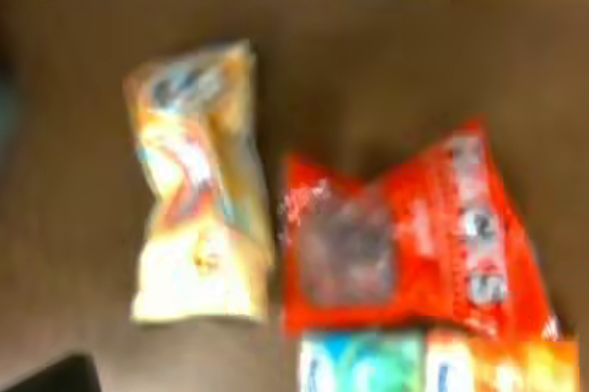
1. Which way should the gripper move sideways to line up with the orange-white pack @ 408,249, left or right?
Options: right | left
right
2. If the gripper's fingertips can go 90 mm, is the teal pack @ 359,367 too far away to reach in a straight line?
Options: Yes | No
Yes
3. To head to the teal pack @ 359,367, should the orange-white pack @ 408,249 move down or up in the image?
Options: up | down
down
